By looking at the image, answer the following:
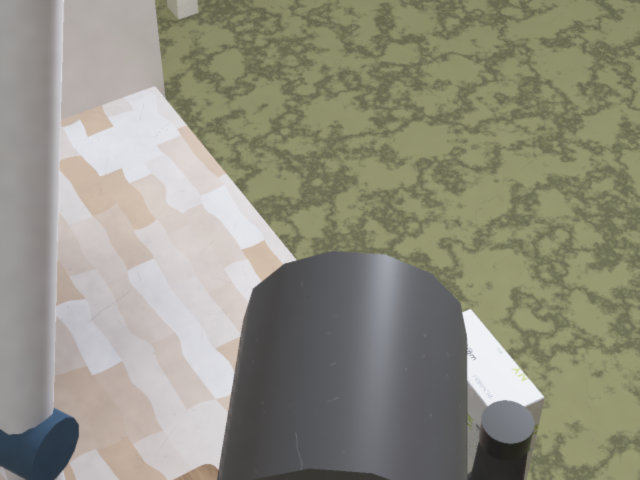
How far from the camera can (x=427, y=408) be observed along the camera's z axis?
490mm

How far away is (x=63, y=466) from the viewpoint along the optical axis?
880mm

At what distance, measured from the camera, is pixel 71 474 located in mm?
1032

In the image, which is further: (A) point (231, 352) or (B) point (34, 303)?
(A) point (231, 352)

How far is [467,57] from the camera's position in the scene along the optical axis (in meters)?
2.856

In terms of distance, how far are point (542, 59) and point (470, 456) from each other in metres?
2.063

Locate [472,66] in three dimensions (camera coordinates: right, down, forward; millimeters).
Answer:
(349, -397, 2833)

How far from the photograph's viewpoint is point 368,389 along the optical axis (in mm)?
484

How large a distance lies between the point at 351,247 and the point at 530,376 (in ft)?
1.465

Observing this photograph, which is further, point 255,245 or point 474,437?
point 255,245

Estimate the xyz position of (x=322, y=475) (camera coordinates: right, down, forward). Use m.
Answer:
(0.001, 0.088, 0.461)

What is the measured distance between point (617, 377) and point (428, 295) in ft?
5.777

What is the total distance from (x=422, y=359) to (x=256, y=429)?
0.074 metres

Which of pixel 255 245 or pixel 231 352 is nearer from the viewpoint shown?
pixel 231 352

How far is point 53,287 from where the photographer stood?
79.7 cm

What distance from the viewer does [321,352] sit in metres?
0.497

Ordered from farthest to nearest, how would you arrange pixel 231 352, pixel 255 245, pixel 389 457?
pixel 255 245
pixel 231 352
pixel 389 457

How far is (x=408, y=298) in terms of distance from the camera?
525mm

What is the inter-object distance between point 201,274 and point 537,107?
168.3 cm

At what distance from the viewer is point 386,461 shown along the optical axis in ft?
1.523

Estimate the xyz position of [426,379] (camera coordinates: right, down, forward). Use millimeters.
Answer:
(43, 56, 500)

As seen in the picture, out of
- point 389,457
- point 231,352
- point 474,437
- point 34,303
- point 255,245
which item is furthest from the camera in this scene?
point 255,245

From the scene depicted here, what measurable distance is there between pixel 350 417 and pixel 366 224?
78.95 inches
